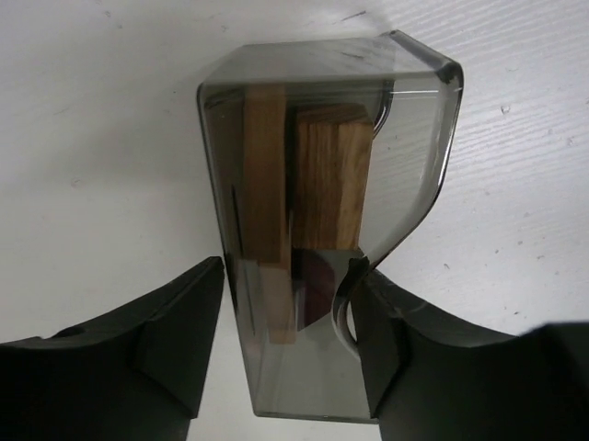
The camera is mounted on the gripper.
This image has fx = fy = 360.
Measured from the camera, the spot at (566,121) is 16.7 cm away.
Measured from the camera, the farther of the spot at (194,17) and the spot at (473,385) is the spot at (194,17).
Taking depth into account, the spot at (473,385) and the spot at (539,117) are 16.2 cm apart.
The camera is separated from the spot at (539,117) by 16.5 cm.
The spot at (70,167) sits 17.1 cm from the camera.
The distance between the lens and the spot at (388,288) is 10.4 cm.
